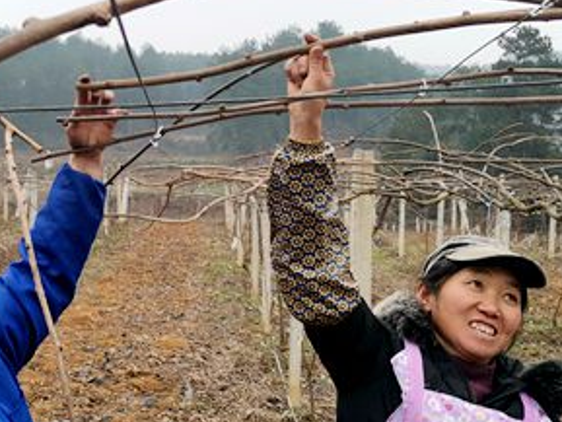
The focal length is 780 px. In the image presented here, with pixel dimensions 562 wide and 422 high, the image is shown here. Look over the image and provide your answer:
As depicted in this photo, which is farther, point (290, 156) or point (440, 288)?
point (440, 288)

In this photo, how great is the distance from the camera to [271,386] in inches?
302

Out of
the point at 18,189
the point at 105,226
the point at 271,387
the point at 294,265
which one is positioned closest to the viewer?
the point at 18,189

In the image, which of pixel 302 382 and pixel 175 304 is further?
pixel 175 304

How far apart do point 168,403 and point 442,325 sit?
18.3 feet

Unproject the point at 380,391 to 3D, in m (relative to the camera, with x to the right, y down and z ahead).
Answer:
(0.21, 0.38, 1.68)

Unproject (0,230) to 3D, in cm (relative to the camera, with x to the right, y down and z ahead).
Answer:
(-828, 57, 2259)

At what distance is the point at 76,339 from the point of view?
930 centimetres

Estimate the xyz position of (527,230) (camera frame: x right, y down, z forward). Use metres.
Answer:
(7.28, 0.58, 23.86)

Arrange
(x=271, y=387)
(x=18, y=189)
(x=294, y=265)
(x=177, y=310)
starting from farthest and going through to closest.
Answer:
(x=177, y=310) → (x=271, y=387) → (x=294, y=265) → (x=18, y=189)

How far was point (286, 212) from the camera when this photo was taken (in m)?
1.58

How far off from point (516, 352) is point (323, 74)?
28.9ft

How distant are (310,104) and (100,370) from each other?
272 inches

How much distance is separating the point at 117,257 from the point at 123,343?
9806 millimetres

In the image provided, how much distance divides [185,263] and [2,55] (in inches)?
702

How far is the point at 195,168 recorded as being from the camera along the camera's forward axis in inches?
120

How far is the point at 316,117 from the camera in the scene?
1497 millimetres

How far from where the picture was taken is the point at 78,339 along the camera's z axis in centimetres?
932

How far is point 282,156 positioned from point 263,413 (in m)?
5.46

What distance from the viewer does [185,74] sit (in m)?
1.04

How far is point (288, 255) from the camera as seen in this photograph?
1621mm

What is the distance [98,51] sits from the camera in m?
68.7

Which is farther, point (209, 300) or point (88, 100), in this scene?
point (209, 300)
